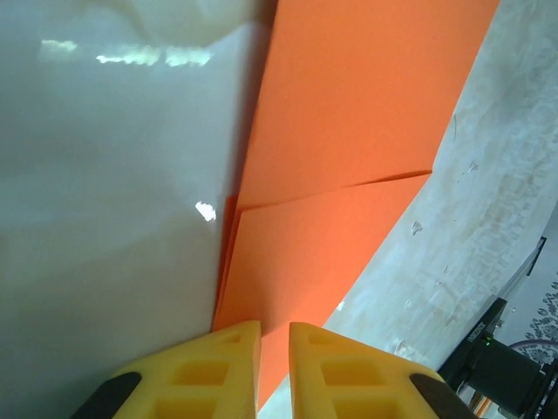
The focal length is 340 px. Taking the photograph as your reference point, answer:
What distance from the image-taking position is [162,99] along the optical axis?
0.054m

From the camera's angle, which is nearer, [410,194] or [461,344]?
[410,194]

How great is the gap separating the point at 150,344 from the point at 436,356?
1.002 ft

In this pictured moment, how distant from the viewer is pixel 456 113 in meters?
0.134

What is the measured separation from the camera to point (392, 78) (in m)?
0.090

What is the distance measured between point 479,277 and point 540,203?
16.8cm

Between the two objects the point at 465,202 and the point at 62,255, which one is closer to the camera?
the point at 62,255

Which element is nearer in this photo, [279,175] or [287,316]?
[279,175]

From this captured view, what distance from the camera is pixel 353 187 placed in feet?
0.321

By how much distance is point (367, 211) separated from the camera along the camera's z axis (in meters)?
0.110

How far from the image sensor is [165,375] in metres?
0.064

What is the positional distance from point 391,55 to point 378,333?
0.132 m

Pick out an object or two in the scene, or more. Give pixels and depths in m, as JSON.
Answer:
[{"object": "sheet", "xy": [349, 114], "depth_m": 0.084}]

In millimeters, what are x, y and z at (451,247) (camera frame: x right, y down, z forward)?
(105, 21, 201)

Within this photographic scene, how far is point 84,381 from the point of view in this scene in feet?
0.209

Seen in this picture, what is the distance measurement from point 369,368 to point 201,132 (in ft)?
0.186

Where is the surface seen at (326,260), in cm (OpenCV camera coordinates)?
(1.6, 1.4, 10.3)

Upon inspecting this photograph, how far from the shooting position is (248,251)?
0.079 metres
